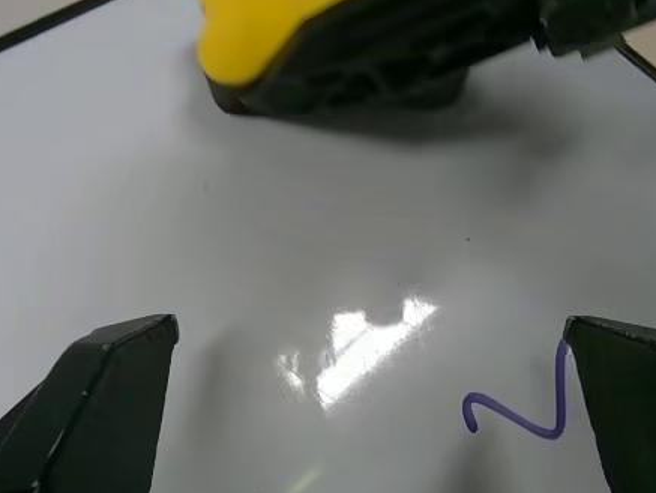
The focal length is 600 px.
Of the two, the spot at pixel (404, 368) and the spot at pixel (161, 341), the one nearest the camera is the spot at pixel (161, 341).
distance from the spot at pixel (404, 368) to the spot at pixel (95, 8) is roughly 0.146 m
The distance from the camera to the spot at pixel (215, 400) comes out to 0.131 m.
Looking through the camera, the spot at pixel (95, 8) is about 0.189 m away.
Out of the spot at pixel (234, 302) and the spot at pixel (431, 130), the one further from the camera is the spot at pixel (431, 130).
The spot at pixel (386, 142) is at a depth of 0.171 m.
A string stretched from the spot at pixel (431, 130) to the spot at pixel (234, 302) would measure 0.077 m.
